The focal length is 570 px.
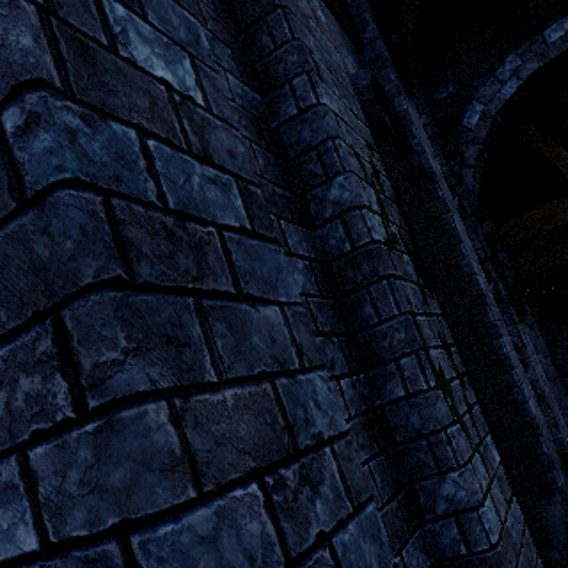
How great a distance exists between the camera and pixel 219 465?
0.97 metres

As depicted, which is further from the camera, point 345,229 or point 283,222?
point 345,229

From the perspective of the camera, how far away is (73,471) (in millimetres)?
917

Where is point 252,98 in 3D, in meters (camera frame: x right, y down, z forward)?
(-0.14, -0.90, 2.92)

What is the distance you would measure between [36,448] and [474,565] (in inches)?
84.0

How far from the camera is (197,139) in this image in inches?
57.6

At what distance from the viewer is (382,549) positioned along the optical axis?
1384 mm

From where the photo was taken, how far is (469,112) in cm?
938

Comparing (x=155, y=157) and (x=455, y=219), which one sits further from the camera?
(x=455, y=219)

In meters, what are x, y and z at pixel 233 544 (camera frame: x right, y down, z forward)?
(-0.08, 0.44, 0.92)

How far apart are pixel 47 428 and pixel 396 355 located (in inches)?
74.9

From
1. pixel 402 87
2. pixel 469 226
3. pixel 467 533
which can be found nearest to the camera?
pixel 467 533

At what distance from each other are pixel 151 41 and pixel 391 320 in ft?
5.30

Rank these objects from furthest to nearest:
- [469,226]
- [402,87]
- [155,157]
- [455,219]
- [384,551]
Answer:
[469,226], [402,87], [455,219], [384,551], [155,157]

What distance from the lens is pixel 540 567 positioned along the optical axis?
3000mm

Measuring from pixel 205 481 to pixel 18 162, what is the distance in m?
0.62

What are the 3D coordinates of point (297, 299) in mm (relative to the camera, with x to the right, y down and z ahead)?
(40, 48, 1584)

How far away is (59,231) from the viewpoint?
960 mm

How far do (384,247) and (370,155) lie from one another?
865 mm

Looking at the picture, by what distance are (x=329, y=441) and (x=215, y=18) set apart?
2.31m

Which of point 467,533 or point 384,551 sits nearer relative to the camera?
point 384,551

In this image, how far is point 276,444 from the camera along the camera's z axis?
3.82 feet

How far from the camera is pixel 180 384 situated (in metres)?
0.98
